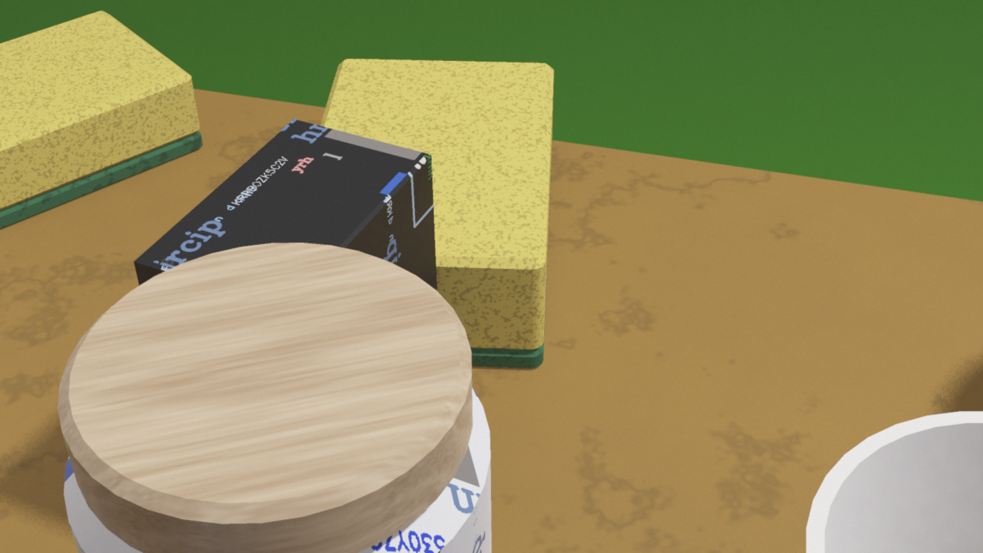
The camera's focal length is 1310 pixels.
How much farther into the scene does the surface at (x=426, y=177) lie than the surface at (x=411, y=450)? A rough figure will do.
5 inches
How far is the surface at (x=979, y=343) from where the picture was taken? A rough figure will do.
15 inches
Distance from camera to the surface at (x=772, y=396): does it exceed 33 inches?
no
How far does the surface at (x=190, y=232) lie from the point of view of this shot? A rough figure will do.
11 inches
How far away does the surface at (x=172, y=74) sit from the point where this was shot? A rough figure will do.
17 inches
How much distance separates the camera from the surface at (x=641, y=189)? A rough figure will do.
17 inches
